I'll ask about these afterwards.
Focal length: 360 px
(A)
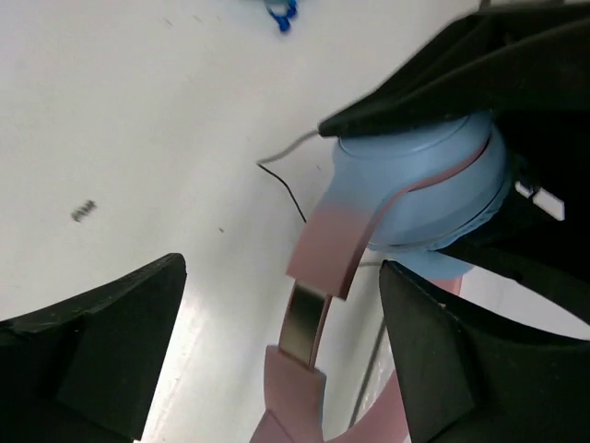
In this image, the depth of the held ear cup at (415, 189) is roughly 14 cm.
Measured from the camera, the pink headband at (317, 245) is 14 cm away.
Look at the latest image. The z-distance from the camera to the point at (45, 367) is 7 cm.
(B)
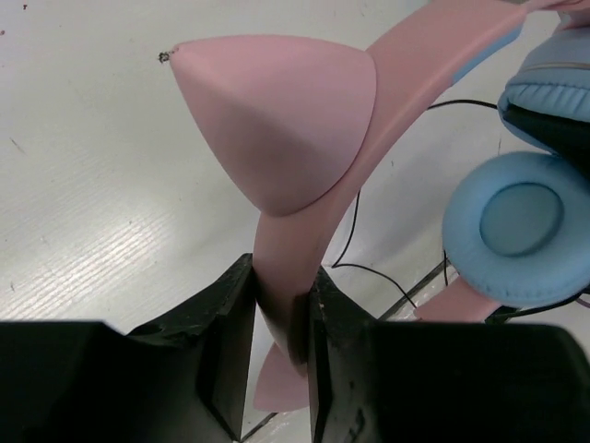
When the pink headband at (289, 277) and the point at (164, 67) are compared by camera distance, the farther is the point at (164, 67).
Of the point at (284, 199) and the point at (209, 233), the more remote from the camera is the point at (209, 233).
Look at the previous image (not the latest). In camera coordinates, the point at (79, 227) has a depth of 41 cm.
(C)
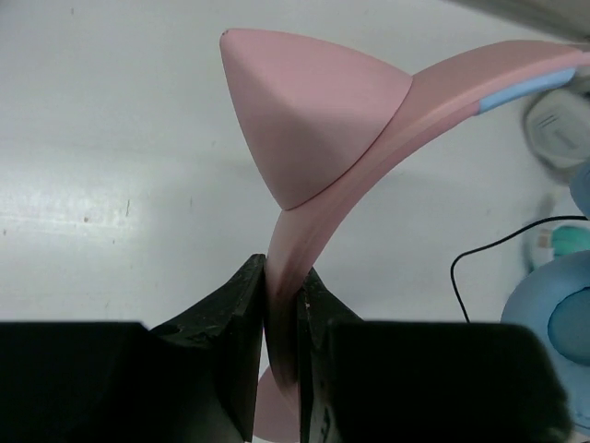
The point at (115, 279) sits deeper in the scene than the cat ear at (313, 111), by 29 cm.
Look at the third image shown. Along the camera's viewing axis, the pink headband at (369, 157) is 9 cm out.
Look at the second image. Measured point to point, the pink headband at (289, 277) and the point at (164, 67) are 35 cm apart.
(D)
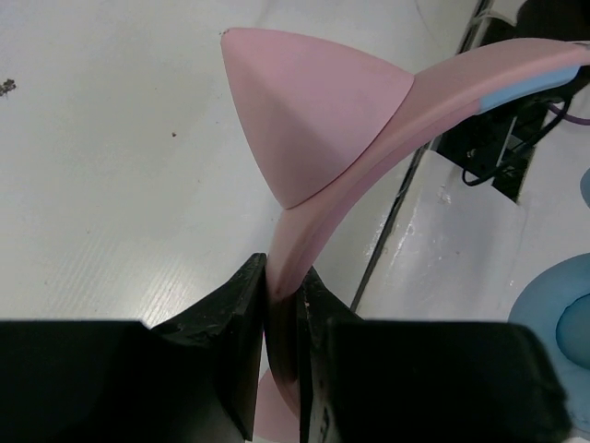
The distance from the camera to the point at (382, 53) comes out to 41 cm.
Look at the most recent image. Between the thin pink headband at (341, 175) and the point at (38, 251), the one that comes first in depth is the thin pink headband at (341, 175).
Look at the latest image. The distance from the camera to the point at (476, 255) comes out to 40 cm.
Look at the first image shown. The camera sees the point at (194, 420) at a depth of 40 cm.
